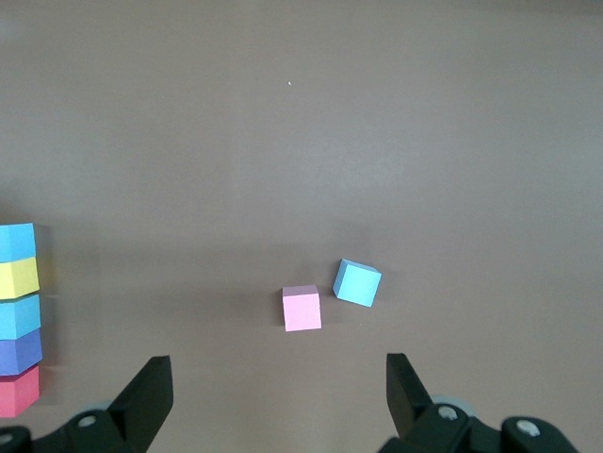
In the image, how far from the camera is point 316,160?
645 mm

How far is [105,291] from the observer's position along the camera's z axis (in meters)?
0.65

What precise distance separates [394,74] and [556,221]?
403 mm

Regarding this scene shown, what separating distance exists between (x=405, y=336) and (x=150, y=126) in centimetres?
59.4

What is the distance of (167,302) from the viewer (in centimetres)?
65.7

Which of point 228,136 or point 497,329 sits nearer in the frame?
point 228,136

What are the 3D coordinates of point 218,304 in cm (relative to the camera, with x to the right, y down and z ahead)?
(-15.5, 13.8, 66.1)

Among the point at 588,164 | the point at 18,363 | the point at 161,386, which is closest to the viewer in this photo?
the point at 161,386

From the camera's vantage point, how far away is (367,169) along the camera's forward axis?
64.9cm

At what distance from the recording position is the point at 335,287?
637 mm

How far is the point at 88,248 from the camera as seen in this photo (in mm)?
644

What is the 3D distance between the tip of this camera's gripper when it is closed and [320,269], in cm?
50.0

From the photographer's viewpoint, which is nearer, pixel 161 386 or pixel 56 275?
pixel 161 386

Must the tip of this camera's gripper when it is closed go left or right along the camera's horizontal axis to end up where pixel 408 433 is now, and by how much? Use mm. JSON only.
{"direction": "right", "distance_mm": 36}

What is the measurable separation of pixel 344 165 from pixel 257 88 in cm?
20.2

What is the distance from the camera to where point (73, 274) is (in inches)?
25.48

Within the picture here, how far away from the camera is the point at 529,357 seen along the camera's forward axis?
689 mm

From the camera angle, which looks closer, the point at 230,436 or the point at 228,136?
the point at 228,136

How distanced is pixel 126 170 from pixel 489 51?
672 mm

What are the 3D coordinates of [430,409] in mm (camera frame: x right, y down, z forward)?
(38, 54, 109)

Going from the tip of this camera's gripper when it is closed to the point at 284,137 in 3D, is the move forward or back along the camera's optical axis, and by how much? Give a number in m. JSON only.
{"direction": "forward", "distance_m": 0.476}

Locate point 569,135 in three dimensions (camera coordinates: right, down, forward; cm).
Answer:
(48.3, -16.8, 65.6)

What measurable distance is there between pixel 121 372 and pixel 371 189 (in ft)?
1.86

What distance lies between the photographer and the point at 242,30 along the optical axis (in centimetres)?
62.1

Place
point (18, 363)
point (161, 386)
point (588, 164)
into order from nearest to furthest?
point (161, 386)
point (18, 363)
point (588, 164)

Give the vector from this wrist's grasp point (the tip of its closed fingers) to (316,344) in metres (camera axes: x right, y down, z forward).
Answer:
(0.034, 0.156, 0.510)

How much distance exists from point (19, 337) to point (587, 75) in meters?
1.08
